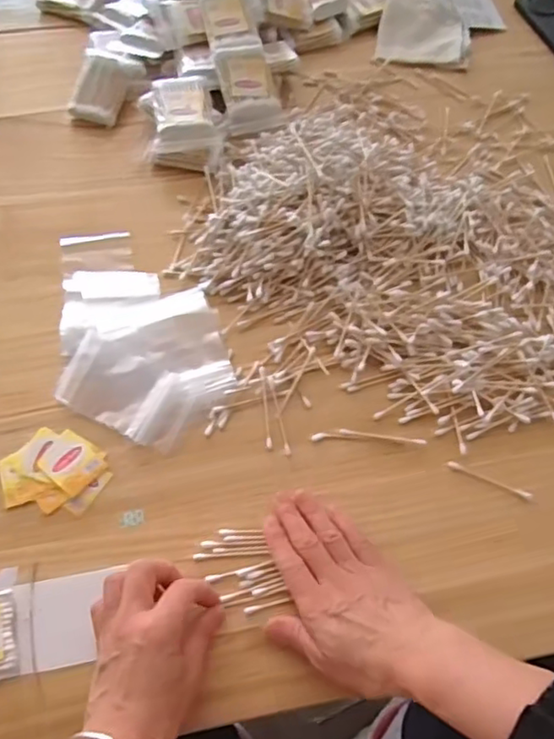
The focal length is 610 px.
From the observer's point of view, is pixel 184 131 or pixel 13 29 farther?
pixel 13 29

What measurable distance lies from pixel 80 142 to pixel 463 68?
43.2cm

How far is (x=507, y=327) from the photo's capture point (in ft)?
1.791

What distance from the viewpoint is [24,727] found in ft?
1.355

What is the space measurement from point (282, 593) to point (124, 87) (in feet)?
1.786

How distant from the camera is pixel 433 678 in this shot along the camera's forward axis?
359mm

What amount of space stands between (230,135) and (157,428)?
12.82 inches

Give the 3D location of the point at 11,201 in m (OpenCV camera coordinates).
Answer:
(-0.265, -0.167, 0.618)

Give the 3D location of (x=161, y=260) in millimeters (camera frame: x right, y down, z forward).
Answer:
(-115, -108, 618)

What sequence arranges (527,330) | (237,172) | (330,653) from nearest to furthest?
(330,653) → (527,330) → (237,172)

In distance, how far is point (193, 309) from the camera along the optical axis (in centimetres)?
54.7

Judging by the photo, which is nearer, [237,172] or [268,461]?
[268,461]

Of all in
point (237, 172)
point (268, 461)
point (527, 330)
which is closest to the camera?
point (268, 461)

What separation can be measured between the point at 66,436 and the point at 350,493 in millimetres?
239

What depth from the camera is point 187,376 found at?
522mm

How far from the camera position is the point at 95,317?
538 millimetres

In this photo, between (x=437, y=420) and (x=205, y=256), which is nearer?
(x=437, y=420)

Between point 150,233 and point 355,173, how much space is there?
0.211 m

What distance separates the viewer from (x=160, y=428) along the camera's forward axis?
504 millimetres

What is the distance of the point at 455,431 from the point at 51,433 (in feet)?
1.095

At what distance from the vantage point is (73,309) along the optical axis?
0.541 m

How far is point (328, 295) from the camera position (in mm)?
562

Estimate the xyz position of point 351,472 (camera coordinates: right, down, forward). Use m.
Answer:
(0.062, 0.086, 0.509)
